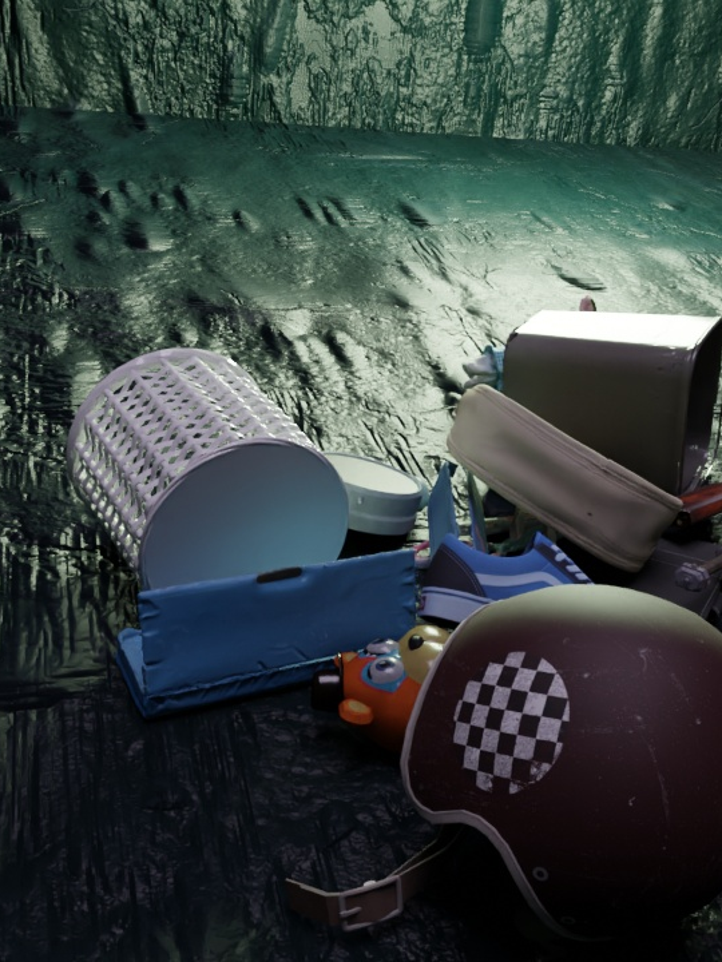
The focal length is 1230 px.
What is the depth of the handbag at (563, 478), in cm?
119.9
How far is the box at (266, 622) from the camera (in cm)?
99.0
